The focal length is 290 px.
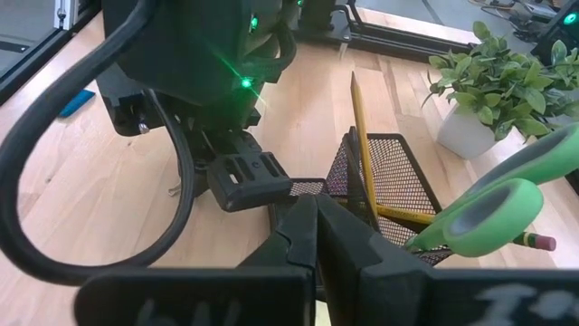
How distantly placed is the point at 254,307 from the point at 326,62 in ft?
1.604

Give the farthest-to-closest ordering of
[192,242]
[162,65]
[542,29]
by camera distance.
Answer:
1. [542,29]
2. [192,242]
3. [162,65]

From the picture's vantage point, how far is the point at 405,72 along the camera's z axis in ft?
1.673

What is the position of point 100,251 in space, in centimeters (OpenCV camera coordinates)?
(-15.3, 7.2, 23.6)

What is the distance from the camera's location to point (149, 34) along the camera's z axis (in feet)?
0.395

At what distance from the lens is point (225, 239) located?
0.263 meters

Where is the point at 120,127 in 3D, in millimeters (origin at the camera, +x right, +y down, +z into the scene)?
(-102, -21, 176)

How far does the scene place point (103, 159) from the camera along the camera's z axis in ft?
0.955

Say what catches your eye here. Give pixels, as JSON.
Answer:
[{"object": "yellow pencil", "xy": [363, 144]}]

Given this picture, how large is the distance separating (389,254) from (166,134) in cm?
31.1

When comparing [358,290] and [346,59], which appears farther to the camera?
[346,59]

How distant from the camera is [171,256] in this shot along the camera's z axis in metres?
0.245

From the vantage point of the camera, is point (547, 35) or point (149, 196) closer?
point (149, 196)

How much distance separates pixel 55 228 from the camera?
0.789ft

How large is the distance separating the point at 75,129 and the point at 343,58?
1.314 ft

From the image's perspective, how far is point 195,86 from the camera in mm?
131

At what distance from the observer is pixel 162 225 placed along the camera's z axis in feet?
0.850

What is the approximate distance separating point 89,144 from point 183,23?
0.820ft
